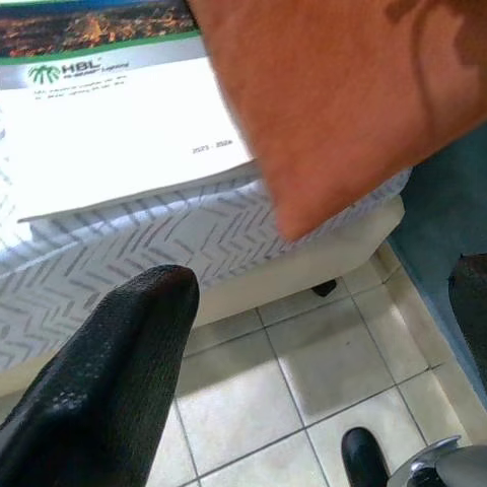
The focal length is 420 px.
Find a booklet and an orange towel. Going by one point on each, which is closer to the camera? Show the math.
Booklet: pixel (117, 114), depth ≈ 36.7 cm
Orange towel: pixel (345, 90), depth ≈ 29.0 cm
Comparison: 29.0 < 36.7
Closer: orange towel
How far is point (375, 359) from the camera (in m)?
0.783
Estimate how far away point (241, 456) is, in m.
0.679
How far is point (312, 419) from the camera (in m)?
0.719
